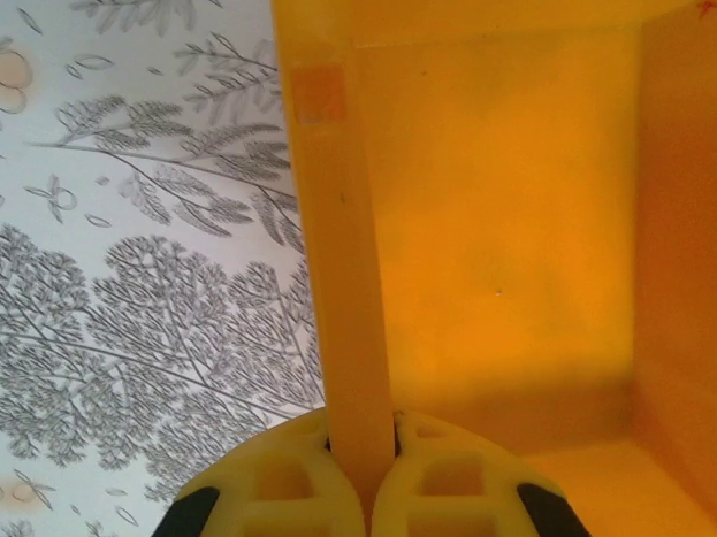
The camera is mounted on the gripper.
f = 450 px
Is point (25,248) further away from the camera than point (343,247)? Yes
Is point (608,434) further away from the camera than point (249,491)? Yes
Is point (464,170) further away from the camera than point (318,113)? Yes
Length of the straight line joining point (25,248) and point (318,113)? About 118 mm
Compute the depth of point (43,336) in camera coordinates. About 137 mm
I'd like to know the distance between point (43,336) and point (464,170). About 141 mm
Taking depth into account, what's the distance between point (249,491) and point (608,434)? About 153 mm
